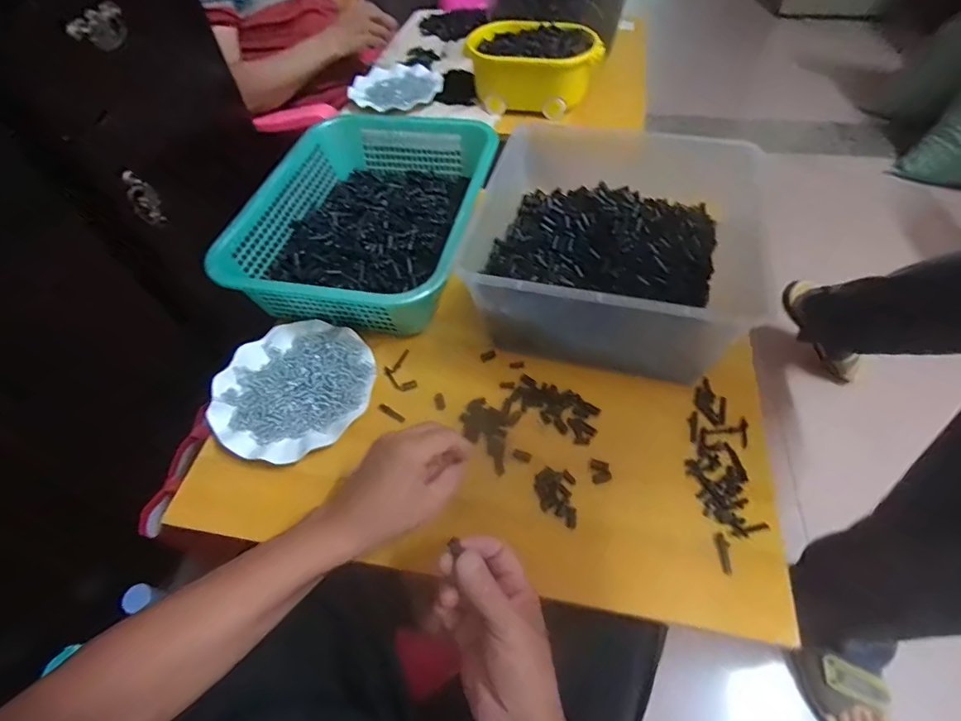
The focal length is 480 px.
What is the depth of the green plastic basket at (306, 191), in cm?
66.4
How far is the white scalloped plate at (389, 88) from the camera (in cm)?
99.4
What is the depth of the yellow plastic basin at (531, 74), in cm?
90.2
